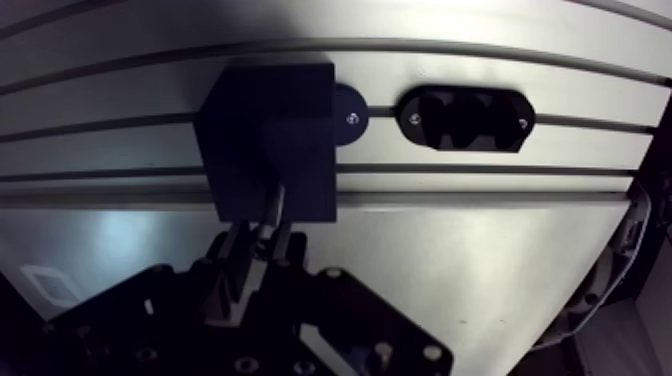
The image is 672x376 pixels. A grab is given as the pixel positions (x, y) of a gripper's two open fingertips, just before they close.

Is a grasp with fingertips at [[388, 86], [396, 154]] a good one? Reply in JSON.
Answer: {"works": false, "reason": "slips"}

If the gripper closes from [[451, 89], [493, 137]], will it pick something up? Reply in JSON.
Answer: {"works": false, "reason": "finger_hits_object"}

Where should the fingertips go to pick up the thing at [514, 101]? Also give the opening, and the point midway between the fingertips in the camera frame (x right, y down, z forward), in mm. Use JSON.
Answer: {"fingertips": [[477, 68], [482, 157]], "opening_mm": 75, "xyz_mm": [104, -58, 250]}

